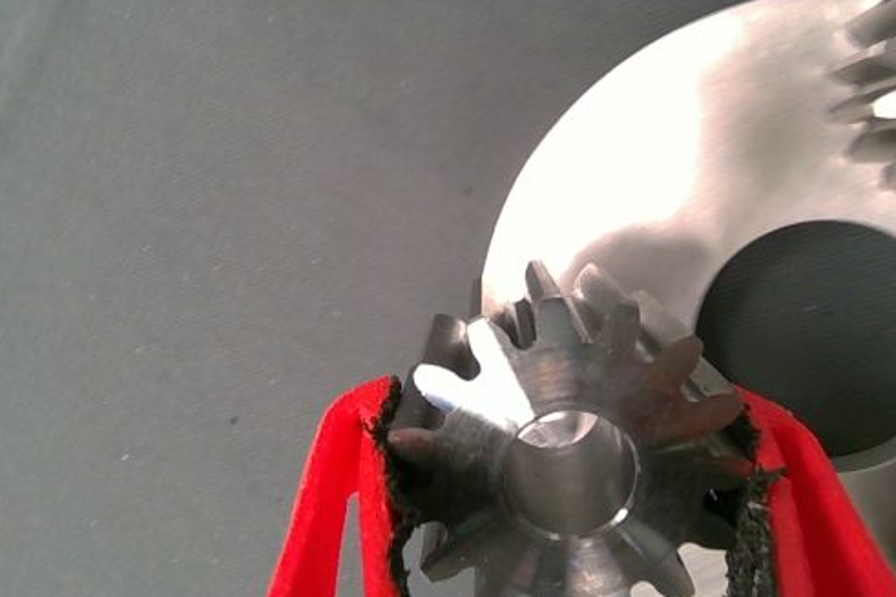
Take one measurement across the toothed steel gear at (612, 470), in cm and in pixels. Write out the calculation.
Physical size ≈ 3.7 cm
Edges: (427, 403), (730, 513)
Size in pixels = √((730 − 427)² + (513 − 403)²) = 322 px
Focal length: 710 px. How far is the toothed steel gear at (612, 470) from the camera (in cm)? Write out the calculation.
Distance = focal length × physical size / size in pixels = 710 × 3.7 / 322 = 8.2 cm
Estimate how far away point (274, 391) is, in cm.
16.4
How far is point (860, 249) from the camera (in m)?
0.136
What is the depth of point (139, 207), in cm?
16.5
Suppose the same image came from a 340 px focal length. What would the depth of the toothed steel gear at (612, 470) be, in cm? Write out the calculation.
Distance = focal length × physical size / size in pixels = 340 × 3.7 / 322 = 3.9 cm
